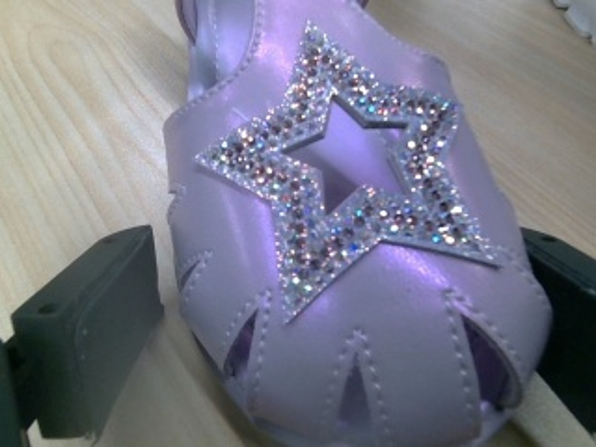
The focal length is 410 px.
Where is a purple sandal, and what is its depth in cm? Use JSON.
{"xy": [367, 310], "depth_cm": 5.5}
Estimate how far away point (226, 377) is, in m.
0.064
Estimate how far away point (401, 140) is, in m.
0.062
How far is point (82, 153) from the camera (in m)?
0.125
